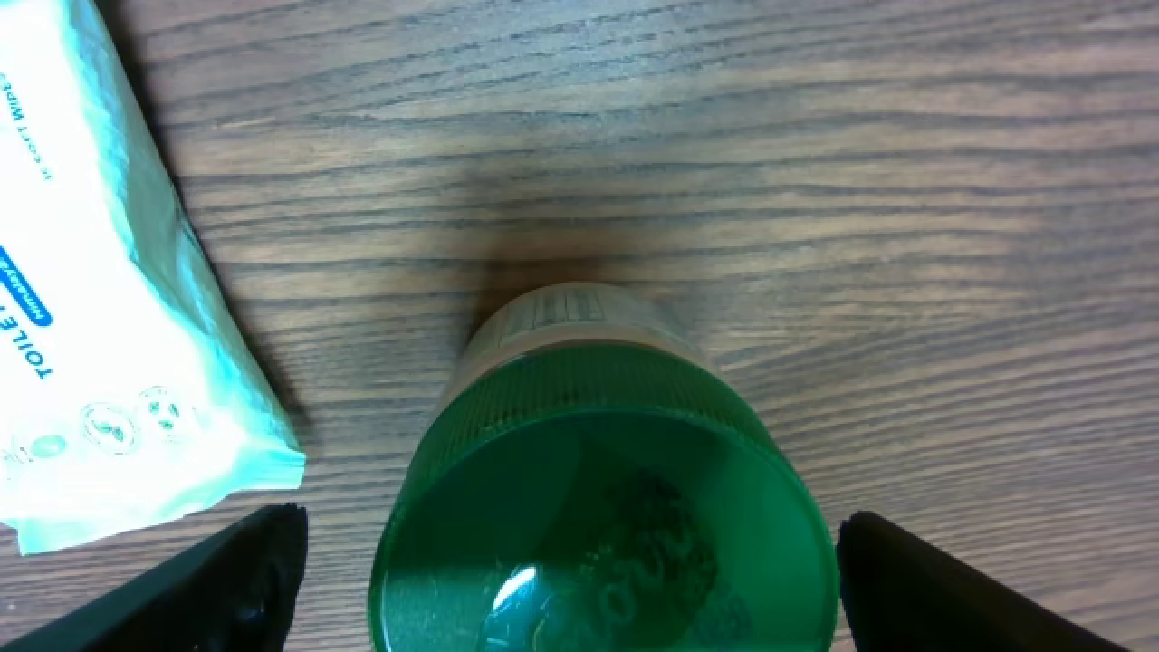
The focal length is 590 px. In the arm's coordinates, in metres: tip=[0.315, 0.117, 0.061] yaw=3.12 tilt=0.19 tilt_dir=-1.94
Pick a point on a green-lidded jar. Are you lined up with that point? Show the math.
Green-lidded jar: at (605, 526)
Where the gripper would land: (572, 539)
Error right in the image ≈ 0.003 m
Error up in the image ≈ 0.013 m
Image right, in the arm's axes = (cos(yaw), sin(yaw)) = (cos(3.12), sin(3.12)) = (-1.000, 0.022)
Image up, in the arm's axes = (-sin(yaw), cos(yaw)) = (-0.022, -1.000)
Move = error right × image right + error up × image up = 0.003 × (-1.000, 0.022) + 0.013 × (-0.022, -1.000) = (-0.003, -0.013) m
Target = tip + move = (0.315, 0.117) + (-0.003, -0.013) = (0.312, 0.104) m
Length of the move = √((-0.003)² + (-0.013)²) = 0.013 m
Lined up (within 0.02 m)? 0.013 < 0.02, so yes
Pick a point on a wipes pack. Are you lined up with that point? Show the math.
Wipes pack: at (147, 426)
Where the gripper would land: (572, 539)
Error right in the image ≈ -0.099 m
Error up in the image ≈ -0.002 m
Image right, in the arm's axes = (cos(yaw), sin(yaw)) = (cos(3.12), sin(3.12)) = (-1.000, 0.022)
Image up, in the arm's axes = (-sin(yaw), cos(yaw)) = (-0.022, -1.000)
Move = error right × image right + error up × image up = -0.099 × (-1.000, 0.022) + (-0.002) × (-0.022, -1.000) = (0.099, 0.000) m
Target = tip + move = (0.315, 0.117) + (0.099, 0.000) = (0.414, 0.117) m
Length of the move = √(0.099² + 0.000²) = 0.099 m
Lined up (within 0.02 m)? 0.099 ≥ 0.02, so no
